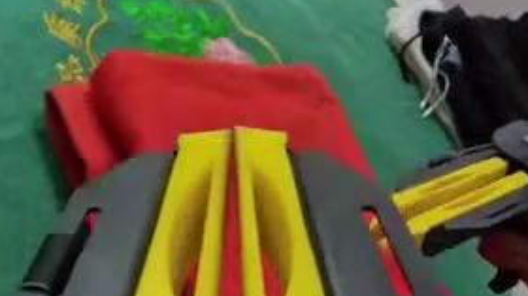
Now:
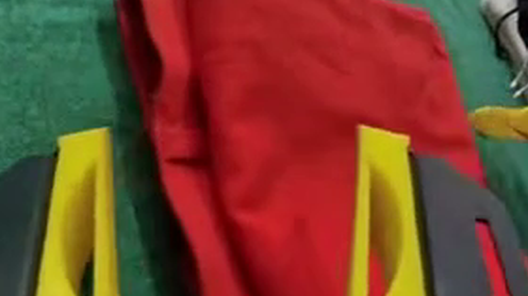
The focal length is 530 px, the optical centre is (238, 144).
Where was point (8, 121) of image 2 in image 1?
out of view
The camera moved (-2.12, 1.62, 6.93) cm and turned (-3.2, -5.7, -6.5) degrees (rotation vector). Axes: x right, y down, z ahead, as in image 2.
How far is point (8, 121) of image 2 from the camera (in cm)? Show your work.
Same point in image 1: out of view, so can't triangulate
Estimated depth ≈ 15.2 cm
